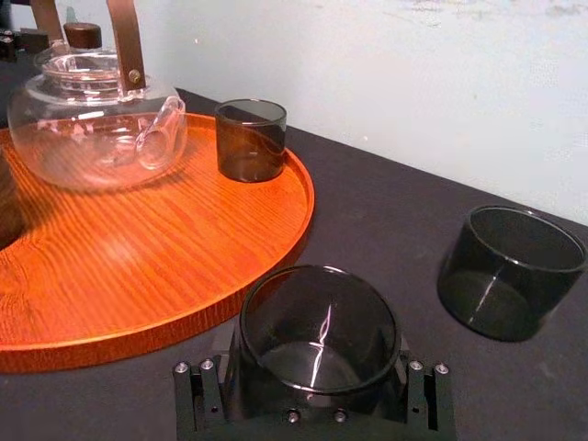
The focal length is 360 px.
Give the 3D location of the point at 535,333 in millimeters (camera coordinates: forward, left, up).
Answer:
(217, -145, -65)

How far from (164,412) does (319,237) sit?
0.17 meters

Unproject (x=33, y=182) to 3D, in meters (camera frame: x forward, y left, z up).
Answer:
(0.314, 0.230, 0.038)

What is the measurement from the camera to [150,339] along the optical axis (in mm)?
189

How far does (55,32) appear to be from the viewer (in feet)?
1.04

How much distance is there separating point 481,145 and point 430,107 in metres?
0.07

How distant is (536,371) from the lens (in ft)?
0.67

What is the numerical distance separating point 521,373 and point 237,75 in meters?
0.48

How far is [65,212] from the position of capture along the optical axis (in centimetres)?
28.2

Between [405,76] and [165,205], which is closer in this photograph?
[165,205]

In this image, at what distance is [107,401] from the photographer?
170 millimetres

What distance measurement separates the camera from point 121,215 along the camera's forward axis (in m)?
0.29

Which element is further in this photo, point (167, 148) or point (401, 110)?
point (401, 110)

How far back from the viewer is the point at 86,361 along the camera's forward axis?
7.12 inches

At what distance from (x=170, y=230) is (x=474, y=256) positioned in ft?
0.69

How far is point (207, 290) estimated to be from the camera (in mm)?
228

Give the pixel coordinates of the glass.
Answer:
[318,338]

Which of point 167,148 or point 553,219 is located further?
point 553,219
